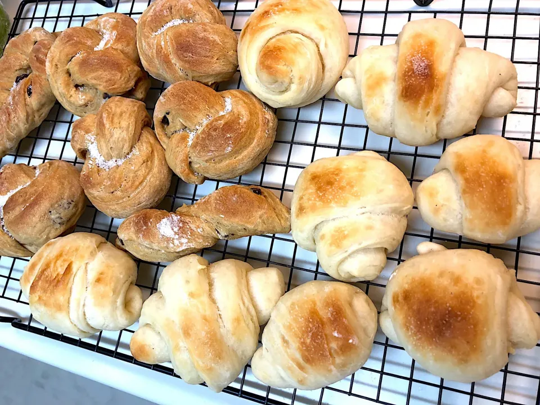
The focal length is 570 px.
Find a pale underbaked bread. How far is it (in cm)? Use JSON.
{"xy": [428, 84], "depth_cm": 34.7}
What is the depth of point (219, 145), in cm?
39.6
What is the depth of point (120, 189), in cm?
42.2
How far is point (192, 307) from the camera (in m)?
0.38
